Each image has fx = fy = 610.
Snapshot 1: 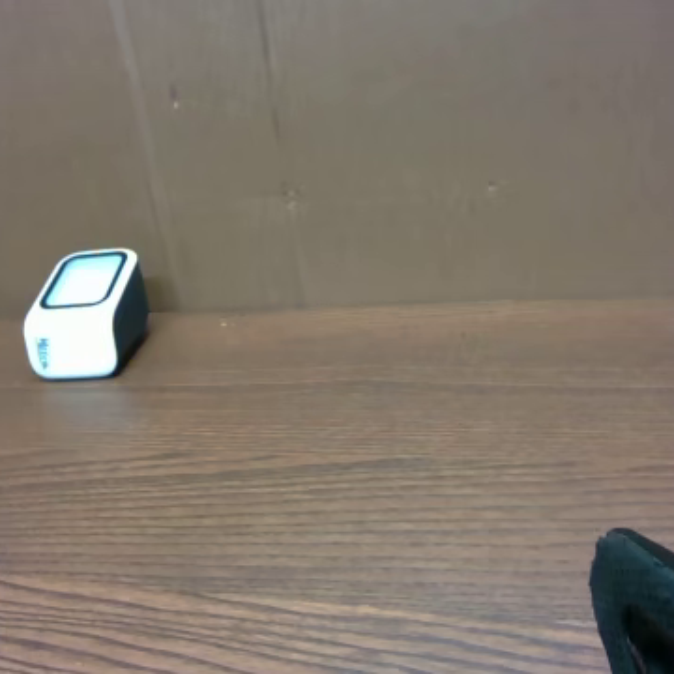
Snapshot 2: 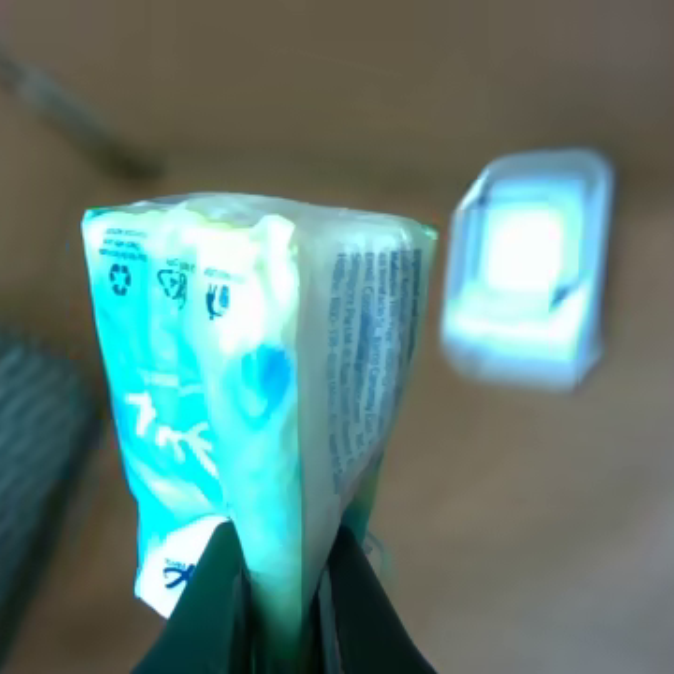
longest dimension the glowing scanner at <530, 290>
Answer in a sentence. I'd say 0.161 m.
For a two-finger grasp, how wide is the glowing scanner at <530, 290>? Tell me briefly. roughly 0.097 m
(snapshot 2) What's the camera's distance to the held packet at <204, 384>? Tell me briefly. Somewhere near 0.077 m.
